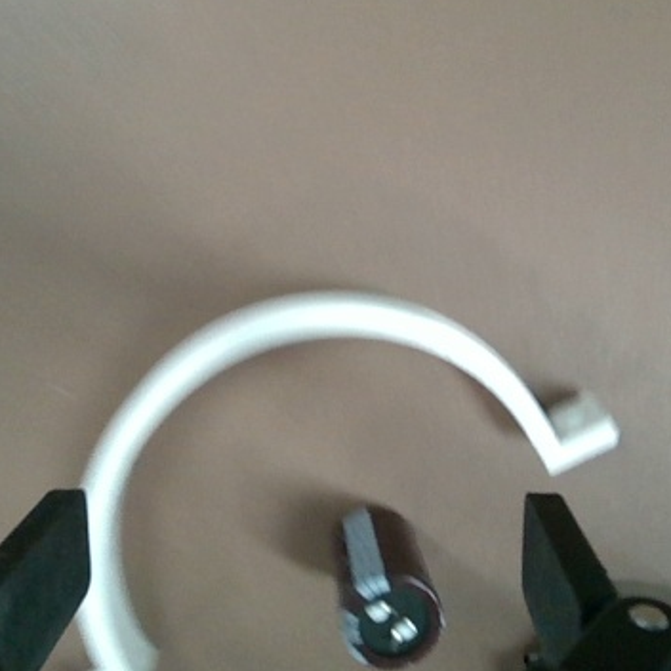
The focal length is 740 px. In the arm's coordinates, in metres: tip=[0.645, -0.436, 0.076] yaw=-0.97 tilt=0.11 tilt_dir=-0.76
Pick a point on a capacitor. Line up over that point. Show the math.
Capacitor: at (391, 614)
Going straight down, the gripper lands at: (296, 429)
Offset right in the picture ≈ 0.025 m
Offset up in the picture ≈ -0.040 m
Picture right, in the arm's axes = (cos(yaw), sin(yaw)) = (cos(-0.97), sin(-0.97)) = (0.565, -0.825)
Picture up, in the arm's axes = (-sin(yaw), cos(yaw)) = (0.825, 0.565)
Move = offset right × picture right + offset up × picture up = 0.025 × (0.565, -0.825) + (-0.040) × (0.825, 0.565) = (-0.019, -0.043) m
Target = tip + move = (0.645, -0.436) + (-0.019, -0.043) = (0.626, -0.479) m
Length of the move = √((-0.019)² + (-0.043)²) = 0.047 m
Lined up to begin with (within 0.02 m)? 0.047 ≥ 0.02, so no
